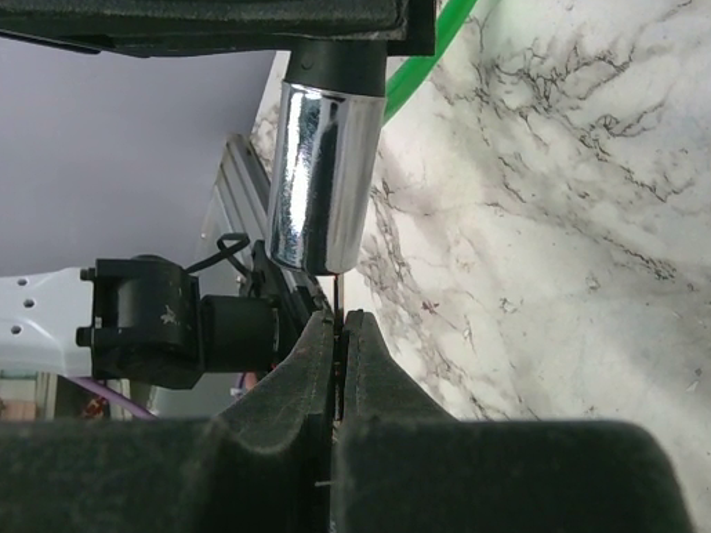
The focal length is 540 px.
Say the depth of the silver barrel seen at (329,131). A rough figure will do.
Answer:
Approximately 0.11 m.
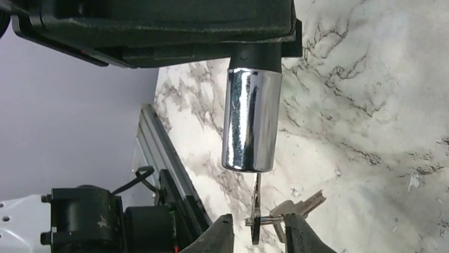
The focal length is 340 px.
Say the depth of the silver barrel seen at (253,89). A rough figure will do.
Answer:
Approximately 0.13 m.
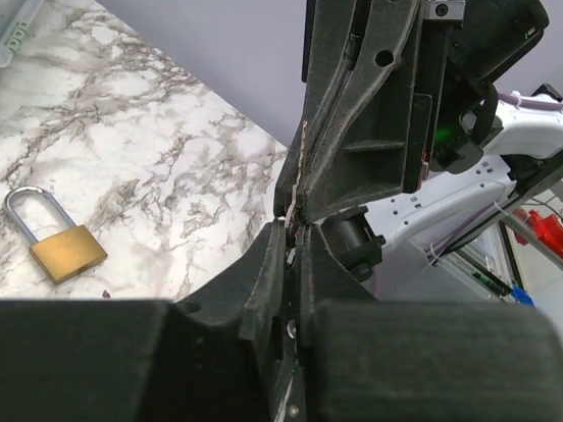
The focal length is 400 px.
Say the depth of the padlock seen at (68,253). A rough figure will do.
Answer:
Approximately 0.40 m.
